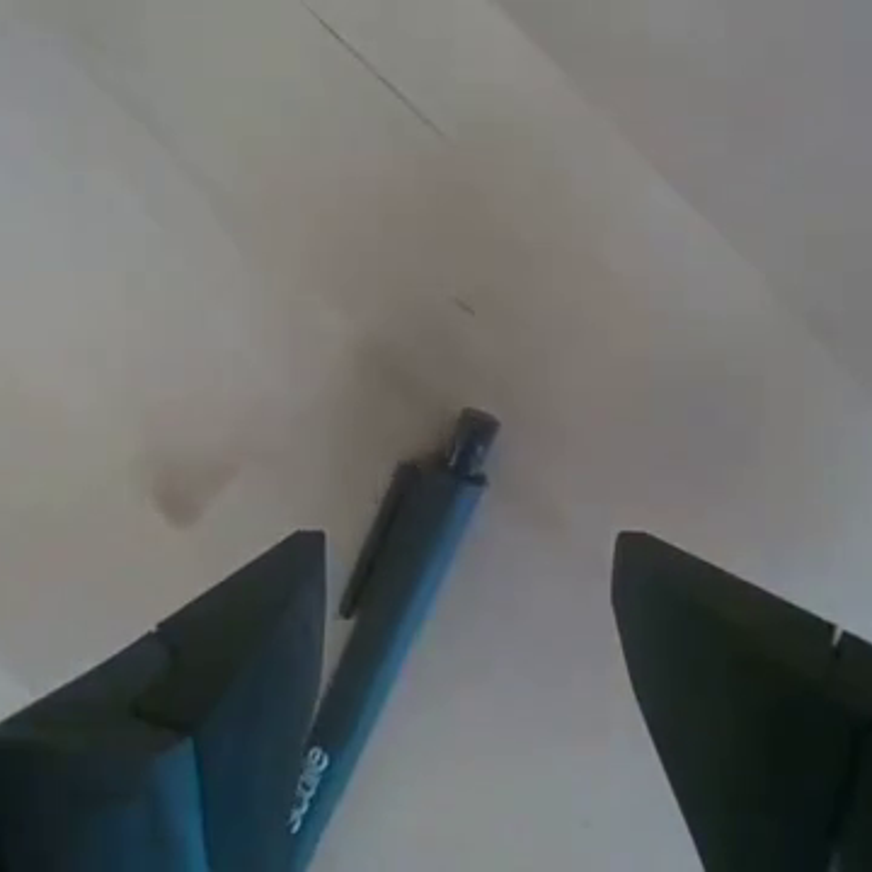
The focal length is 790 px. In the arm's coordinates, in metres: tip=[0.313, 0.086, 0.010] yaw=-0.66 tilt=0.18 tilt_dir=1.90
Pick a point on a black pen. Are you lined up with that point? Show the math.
Black pen: pixel (405, 570)
Where the gripper would land: (499, 514)
Offset right in the picture ≈ -0.014 m
Offset up in the picture ≈ -0.007 m
Picture right, in the arm's axes = (cos(yaw), sin(yaw)) = (cos(-0.66), sin(-0.66)) = (0.790, -0.613)
Picture up, in the arm's axes = (-sin(yaw), cos(yaw)) = (0.613, 0.790)
Move = offset right · picture right + offset up · picture up = -0.014 · (0.790, -0.613) + (-0.007) · (0.613, 0.790) = (-0.015, 0.003) m
Goal = tip + move = (0.313, 0.086) + (-0.015, 0.003) = (0.298, 0.089) m
Length of the move = √((-0.015)² + 0.003²) = 0.015 m
Lined up (within 0.02 m)? 0.015 < 0.02, so yes
